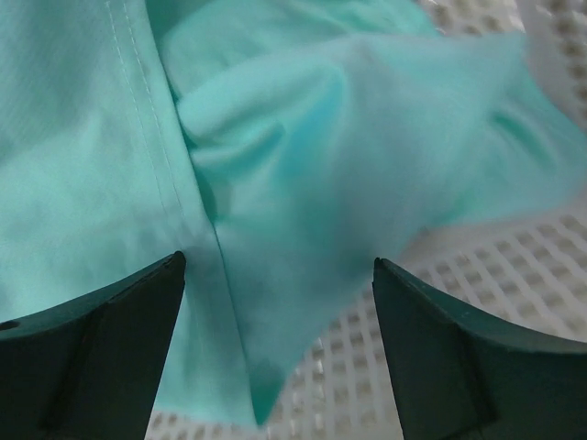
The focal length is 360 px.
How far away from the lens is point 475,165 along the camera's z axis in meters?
0.16

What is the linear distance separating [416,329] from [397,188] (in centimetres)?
7.3

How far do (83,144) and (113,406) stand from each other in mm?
111

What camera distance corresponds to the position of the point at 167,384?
15.6cm

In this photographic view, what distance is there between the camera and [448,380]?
0.258 feet

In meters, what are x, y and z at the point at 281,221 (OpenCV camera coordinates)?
(-0.005, 0.000, 0.151)

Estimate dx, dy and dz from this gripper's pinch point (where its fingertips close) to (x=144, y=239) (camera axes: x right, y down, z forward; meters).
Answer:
(-0.057, -0.010, 0.003)

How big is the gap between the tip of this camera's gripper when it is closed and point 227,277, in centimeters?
2.3

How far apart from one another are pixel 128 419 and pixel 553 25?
224 millimetres

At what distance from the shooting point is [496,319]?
0.282 feet

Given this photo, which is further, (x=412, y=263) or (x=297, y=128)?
(x=412, y=263)

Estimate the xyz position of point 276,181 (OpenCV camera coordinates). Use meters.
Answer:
(-0.007, -0.017, 0.150)

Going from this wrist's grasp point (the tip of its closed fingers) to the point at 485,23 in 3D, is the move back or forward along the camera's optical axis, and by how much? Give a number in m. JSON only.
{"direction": "forward", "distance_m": 0.023}

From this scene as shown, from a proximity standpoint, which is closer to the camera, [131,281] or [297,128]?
[131,281]

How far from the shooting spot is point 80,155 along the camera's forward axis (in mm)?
153

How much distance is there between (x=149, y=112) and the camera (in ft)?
0.50

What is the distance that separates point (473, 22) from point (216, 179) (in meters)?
0.15

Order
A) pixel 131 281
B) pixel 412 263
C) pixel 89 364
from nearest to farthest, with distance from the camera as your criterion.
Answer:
pixel 89 364
pixel 131 281
pixel 412 263

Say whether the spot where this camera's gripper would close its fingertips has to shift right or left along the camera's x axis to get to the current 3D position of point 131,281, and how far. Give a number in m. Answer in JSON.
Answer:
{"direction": "left", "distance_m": 0.043}

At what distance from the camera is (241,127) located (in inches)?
5.94

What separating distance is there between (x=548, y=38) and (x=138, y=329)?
20.7 cm

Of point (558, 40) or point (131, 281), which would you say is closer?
point (131, 281)

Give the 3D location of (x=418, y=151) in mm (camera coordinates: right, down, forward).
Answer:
(54, -30, 153)

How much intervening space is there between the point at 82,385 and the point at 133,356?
0.081ft

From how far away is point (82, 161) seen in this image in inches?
6.04

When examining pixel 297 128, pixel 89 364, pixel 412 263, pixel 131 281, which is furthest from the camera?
pixel 412 263

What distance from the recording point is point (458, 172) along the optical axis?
0.16 m
